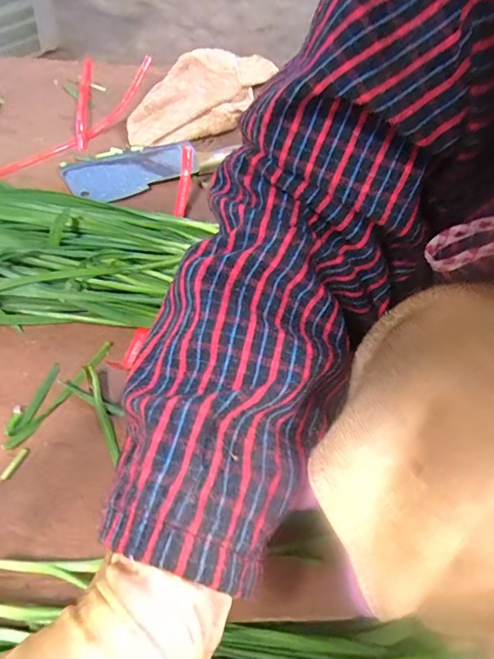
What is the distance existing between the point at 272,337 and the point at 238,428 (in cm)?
4.6

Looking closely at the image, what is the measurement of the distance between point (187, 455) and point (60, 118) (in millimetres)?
648

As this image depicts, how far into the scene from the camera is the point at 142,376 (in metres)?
0.223

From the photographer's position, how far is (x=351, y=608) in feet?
0.964

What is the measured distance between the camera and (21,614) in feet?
0.856

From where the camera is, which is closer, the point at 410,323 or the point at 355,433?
the point at 355,433

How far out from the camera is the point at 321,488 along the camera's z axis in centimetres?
18.8

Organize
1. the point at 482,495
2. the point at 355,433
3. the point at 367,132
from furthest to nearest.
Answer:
the point at 367,132
the point at 355,433
the point at 482,495

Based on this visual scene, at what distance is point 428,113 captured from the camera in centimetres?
20.5

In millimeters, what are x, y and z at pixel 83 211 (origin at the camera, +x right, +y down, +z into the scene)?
(-159, -115, 435)

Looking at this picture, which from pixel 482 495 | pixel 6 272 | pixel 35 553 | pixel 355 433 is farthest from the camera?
pixel 6 272

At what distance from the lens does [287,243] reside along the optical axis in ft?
0.734

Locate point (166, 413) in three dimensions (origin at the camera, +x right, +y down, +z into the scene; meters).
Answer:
(-0.033, 0.035, 0.183)

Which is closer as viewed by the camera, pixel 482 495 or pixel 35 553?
pixel 482 495

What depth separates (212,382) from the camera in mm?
204

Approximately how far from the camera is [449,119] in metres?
0.202

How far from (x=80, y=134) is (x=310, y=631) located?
2.042 ft

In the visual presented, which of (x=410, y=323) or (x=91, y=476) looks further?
(x=91, y=476)

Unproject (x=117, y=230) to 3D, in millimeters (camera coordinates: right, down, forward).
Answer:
(-123, -94, 427)

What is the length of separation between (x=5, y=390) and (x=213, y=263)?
0.807 feet

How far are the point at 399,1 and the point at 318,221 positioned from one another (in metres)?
0.106

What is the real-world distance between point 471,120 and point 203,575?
21.8cm

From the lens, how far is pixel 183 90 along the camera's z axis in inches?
25.02
